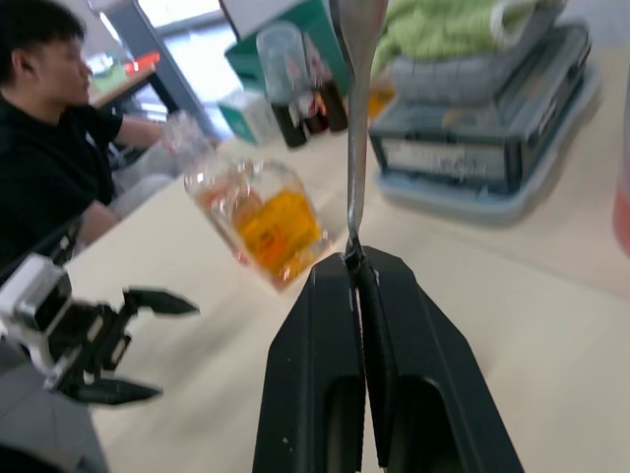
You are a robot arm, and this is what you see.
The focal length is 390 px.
Tell me the distance from the camera to the square bottle near <264, 218>.
Answer: Estimated at 39.3 centimetres.
Is it the person near <49, 148> or the surface at <472, 177> that's closer to the camera?
Answer: The nearer one is the surface at <472, 177>.
The surface at <295, 155> and the surface at <445, 210>: which is further from the camera?
Answer: Probably the surface at <295, 155>.
What is the direct line distance between the square bottle near <264, 218> and the surface at <200, 362>?
Answer: About 16.5 centimetres, straight-line.
What's the spatial distance between the person near <49, 148> and the surface at <445, 210>?
Answer: About 91.5 centimetres.
Find the depth of the surface at <200, 362>.
Answer: I'd estimate 40.3 centimetres.
How far does the surface at <456, 110> lie from the point of view of this shot?
Answer: Looks like 39.5 centimetres.
